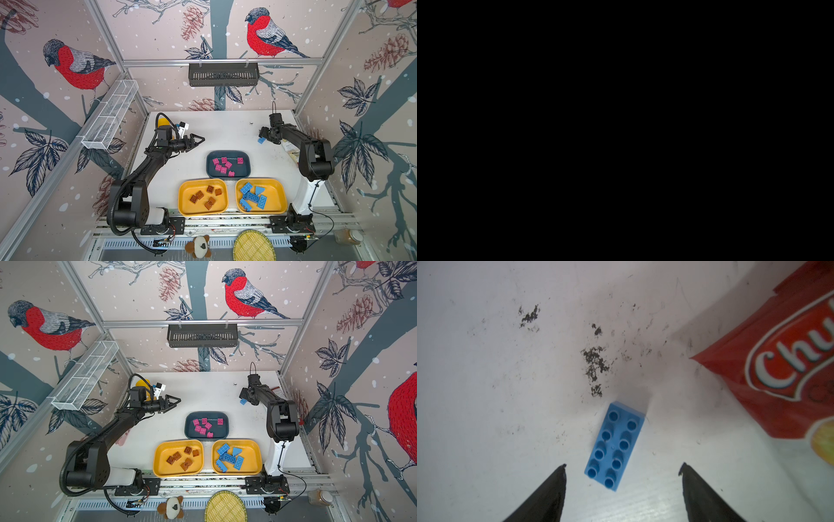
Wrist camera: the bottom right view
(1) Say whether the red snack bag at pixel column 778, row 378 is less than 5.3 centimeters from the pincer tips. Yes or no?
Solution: no
